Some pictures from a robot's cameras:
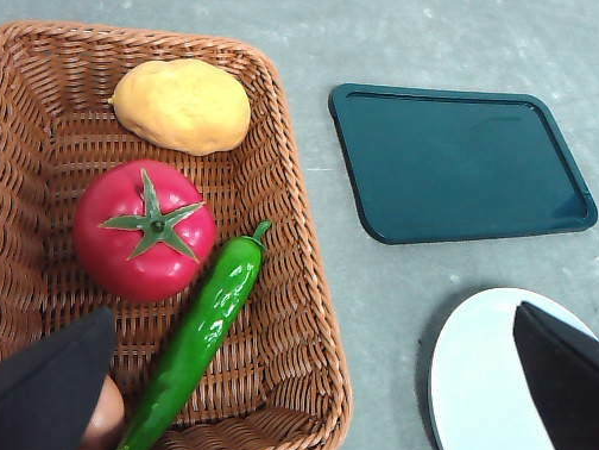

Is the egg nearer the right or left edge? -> left
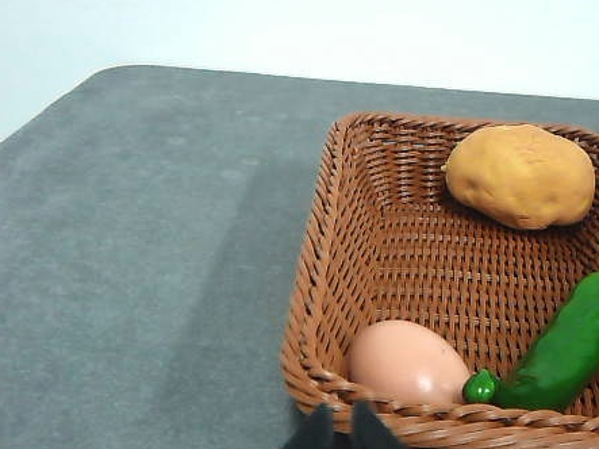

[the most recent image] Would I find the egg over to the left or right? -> right
